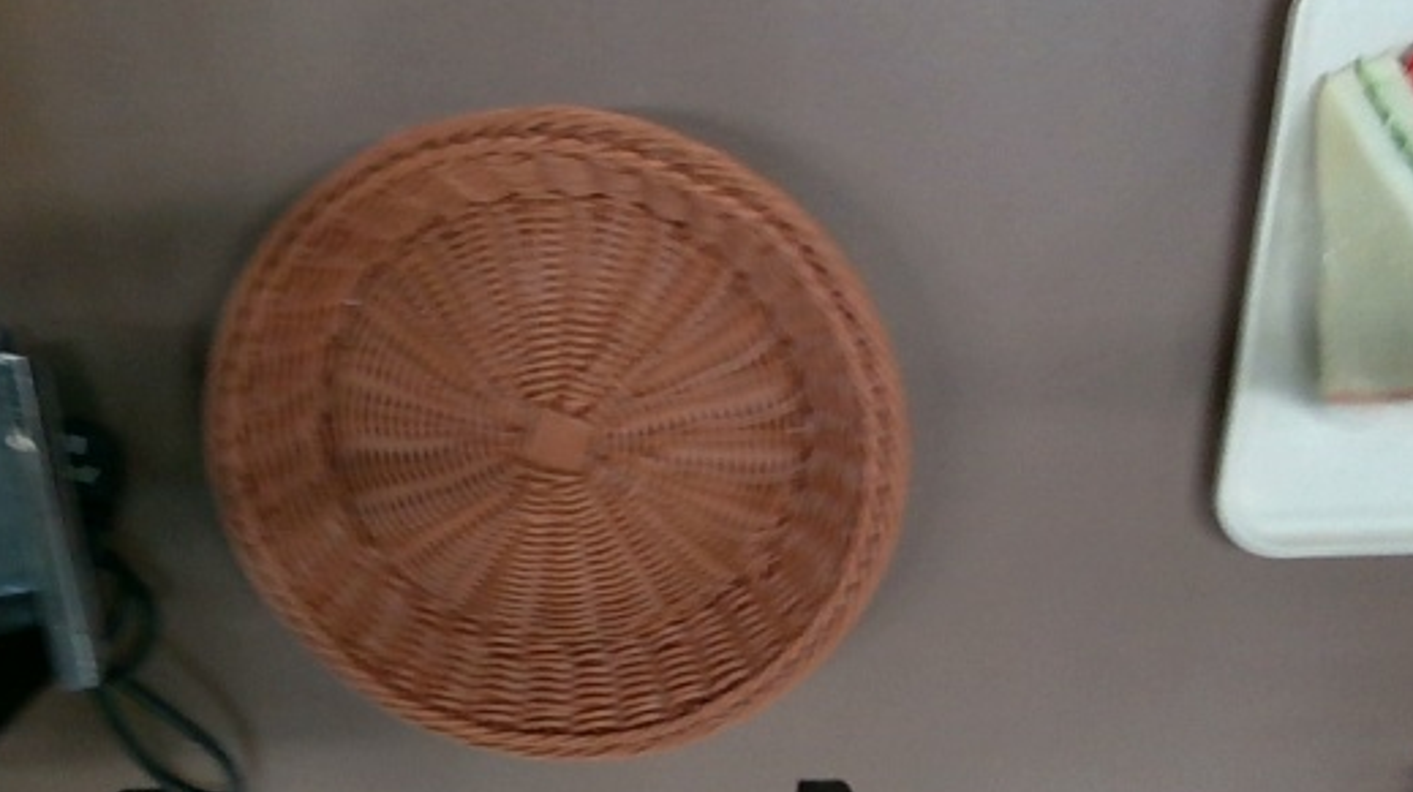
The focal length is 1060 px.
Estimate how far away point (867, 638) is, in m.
0.526
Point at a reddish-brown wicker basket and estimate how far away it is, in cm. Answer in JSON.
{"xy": [556, 431], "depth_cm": 48.1}
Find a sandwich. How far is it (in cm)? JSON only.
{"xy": [1392, 240], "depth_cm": 40.5}
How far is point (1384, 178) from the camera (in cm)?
40.9
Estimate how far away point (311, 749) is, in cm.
57.6
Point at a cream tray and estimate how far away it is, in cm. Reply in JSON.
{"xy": [1351, 485], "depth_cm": 47.7}
